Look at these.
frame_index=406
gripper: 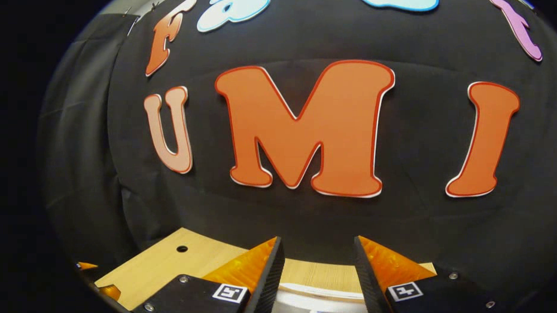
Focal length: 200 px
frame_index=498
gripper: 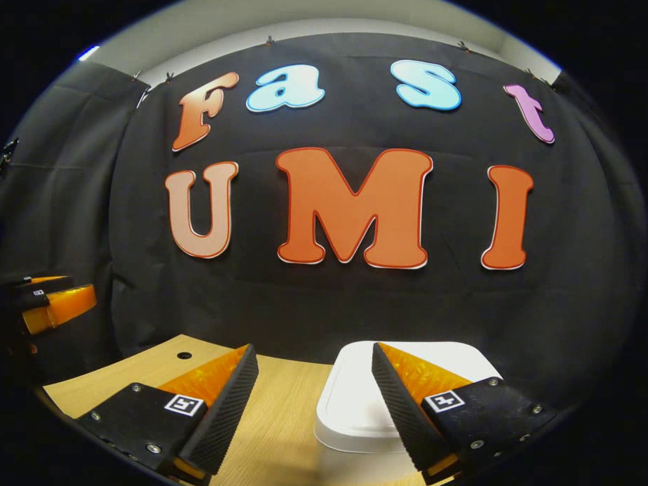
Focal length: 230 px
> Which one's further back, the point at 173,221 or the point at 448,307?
point at 173,221
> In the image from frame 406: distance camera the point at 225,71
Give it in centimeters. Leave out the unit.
36.2
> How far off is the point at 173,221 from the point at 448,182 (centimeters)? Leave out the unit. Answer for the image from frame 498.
77.1
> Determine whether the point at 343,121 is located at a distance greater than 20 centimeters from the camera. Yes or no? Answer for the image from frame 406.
yes
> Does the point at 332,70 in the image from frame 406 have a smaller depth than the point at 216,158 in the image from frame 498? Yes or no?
yes
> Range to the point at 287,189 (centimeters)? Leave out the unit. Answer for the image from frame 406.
42.0
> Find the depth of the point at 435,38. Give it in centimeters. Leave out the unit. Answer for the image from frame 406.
18.3
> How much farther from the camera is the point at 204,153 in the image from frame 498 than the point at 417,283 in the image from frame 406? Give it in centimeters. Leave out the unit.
47.7
